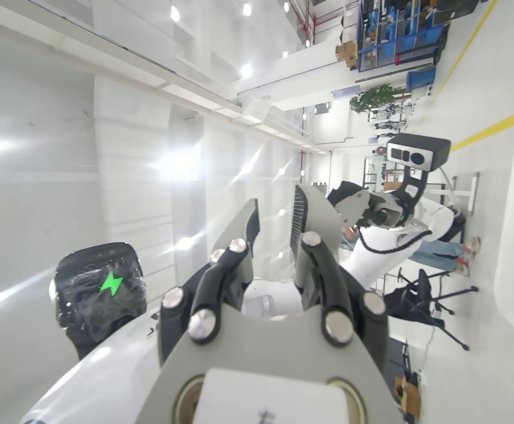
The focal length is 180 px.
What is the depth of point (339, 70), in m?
4.626
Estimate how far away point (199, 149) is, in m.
4.908
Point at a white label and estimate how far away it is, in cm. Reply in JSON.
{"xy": [233, 396], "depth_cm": 4.6}
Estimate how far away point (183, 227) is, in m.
4.781
